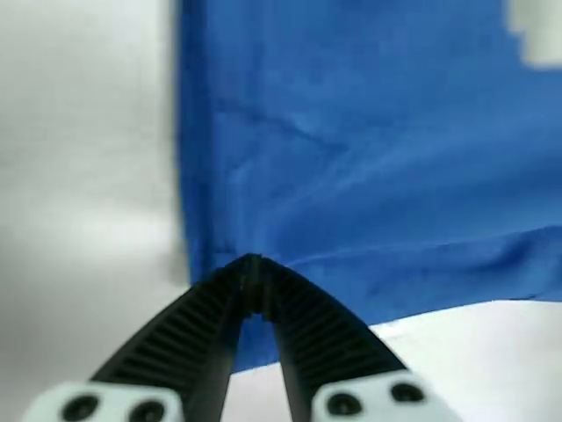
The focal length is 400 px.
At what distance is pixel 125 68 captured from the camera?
0.355 feet

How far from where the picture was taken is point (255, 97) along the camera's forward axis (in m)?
0.121

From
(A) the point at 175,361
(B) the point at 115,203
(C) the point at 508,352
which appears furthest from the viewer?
(C) the point at 508,352

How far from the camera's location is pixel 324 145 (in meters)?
0.132

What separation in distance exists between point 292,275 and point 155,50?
73mm

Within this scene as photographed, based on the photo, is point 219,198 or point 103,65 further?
point 219,198

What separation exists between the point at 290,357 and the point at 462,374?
0.514ft

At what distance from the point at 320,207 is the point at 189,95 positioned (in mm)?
58

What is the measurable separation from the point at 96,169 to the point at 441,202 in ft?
0.389

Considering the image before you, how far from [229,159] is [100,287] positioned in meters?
0.071

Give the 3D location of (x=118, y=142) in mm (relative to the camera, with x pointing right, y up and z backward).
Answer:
(-48, 21, -119)

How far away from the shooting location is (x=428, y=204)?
14.6 cm

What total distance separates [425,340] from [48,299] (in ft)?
0.531

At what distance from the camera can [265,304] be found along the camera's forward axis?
11.4 cm

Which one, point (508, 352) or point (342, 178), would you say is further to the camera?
point (508, 352)

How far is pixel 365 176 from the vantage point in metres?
0.138

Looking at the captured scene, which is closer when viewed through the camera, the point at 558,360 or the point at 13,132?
the point at 13,132

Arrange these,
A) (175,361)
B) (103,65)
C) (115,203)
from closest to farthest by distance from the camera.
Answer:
1. (175,361)
2. (103,65)
3. (115,203)

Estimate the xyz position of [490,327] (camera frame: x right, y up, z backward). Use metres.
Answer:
(0.099, -0.054, -0.188)

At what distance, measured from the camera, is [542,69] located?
0.422 ft

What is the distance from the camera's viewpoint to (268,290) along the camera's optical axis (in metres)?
0.113

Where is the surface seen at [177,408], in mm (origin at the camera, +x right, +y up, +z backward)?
(-18, -35, -72)

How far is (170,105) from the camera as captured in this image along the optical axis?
0.384 feet
